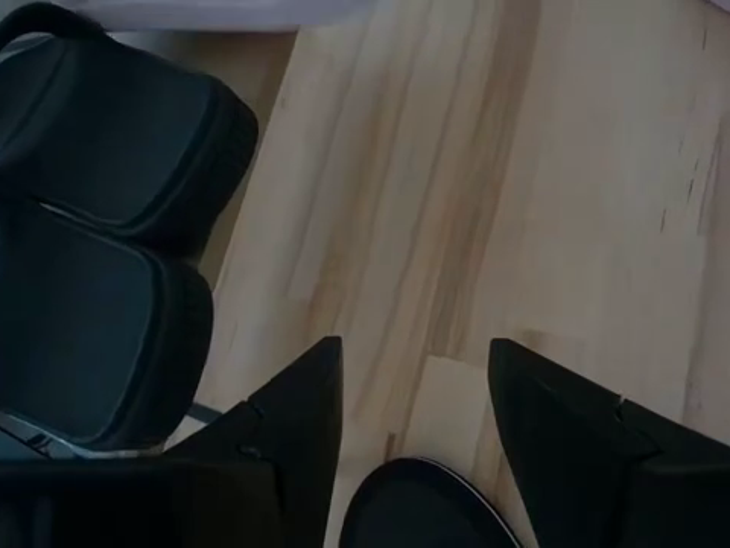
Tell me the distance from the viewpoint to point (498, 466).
26.3 cm
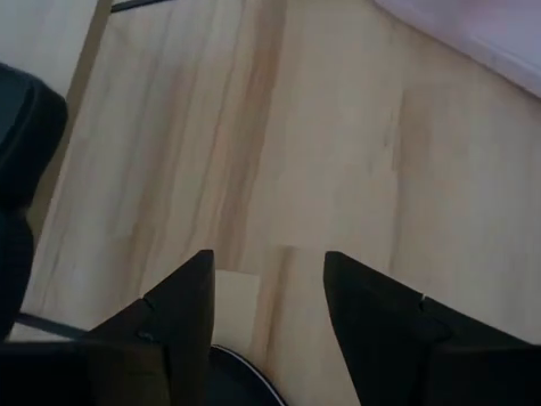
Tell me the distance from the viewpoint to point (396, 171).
28.6 cm
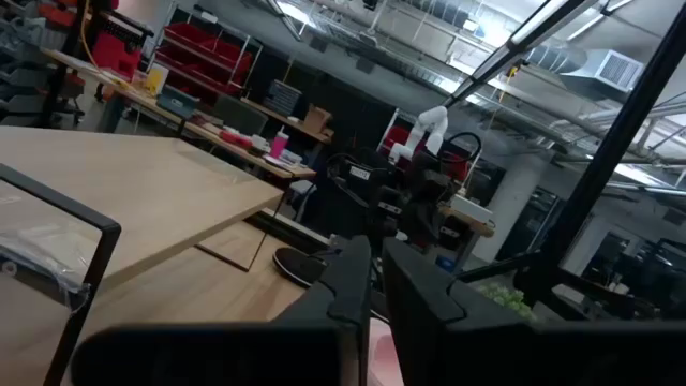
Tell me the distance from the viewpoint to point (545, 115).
422.2 cm
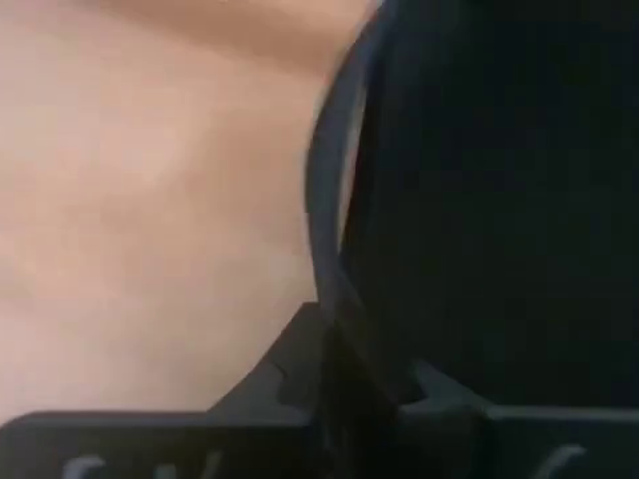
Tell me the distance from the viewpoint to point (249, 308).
13.4 cm
